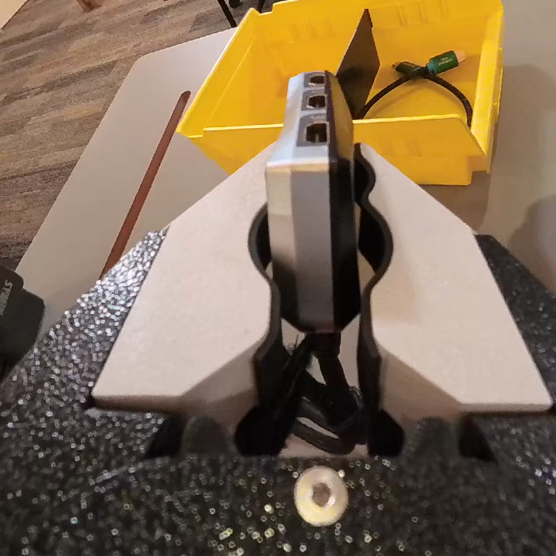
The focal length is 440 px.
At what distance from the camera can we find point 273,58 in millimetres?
543

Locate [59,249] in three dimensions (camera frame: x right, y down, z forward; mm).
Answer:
(-279, -46, 602)

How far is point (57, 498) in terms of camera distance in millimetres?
62

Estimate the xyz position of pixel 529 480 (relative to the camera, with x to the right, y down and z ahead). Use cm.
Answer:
(3.0, 2.3, 5.5)

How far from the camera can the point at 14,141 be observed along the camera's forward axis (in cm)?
257.1

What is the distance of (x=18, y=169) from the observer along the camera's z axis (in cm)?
237.1

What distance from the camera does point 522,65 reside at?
1.338 feet

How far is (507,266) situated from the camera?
0.276 feet

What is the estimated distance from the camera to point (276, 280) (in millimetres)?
91

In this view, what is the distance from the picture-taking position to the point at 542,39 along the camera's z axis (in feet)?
1.349

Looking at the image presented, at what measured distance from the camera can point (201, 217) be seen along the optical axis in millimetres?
100

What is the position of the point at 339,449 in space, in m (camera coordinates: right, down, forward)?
(0.046, 0.114, 0.335)
